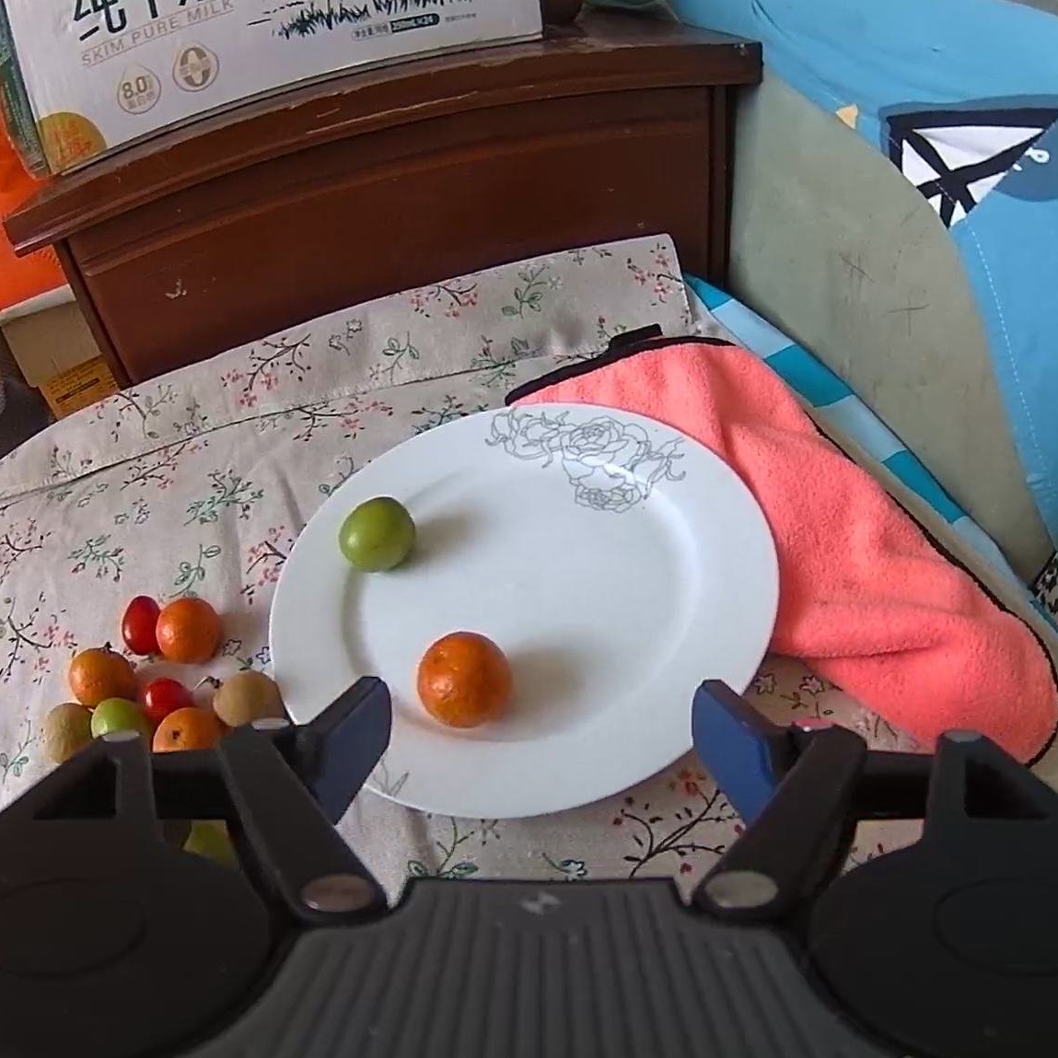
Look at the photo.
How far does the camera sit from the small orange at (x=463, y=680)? ~21.5 cm
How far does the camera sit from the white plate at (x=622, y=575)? ~27.1 cm
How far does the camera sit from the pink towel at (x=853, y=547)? ~25.3 cm
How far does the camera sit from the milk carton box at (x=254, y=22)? ~31.1 cm
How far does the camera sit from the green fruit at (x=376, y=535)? ~27.6 cm
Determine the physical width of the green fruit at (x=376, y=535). ~3.3 cm
